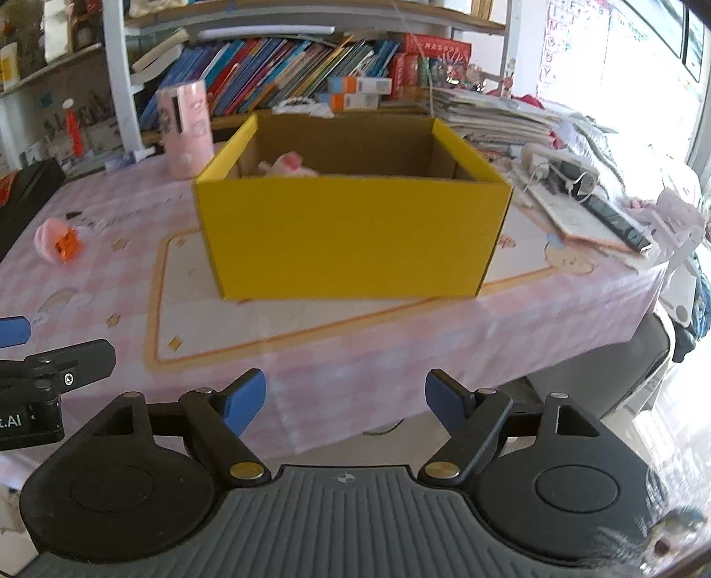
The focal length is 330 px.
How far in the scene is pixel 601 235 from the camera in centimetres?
39.4

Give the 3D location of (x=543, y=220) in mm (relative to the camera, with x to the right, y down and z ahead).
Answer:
(300, -111, 423)

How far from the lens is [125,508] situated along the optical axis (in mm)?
39

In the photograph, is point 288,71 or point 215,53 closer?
point 215,53

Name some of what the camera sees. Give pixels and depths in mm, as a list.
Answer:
- pink plush pig (289,162): 315 mm
- yellow cardboard box (356,235): 244 mm
- pink cylinder (187,126): 426 mm

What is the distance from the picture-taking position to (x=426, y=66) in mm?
722

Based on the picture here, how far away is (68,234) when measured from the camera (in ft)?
1.03

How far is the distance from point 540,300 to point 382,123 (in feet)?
0.91

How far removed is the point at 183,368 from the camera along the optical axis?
0.767 feet

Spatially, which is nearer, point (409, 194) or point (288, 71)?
point (409, 194)

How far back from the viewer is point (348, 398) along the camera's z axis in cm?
28.1

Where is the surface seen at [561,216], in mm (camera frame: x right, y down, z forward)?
(340, -121, 423)

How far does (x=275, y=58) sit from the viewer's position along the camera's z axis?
60.4cm

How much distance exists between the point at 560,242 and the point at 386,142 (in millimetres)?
273

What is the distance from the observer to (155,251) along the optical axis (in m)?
0.34

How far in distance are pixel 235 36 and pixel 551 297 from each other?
0.76 metres

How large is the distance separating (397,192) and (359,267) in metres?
0.07

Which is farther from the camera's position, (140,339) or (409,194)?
(140,339)
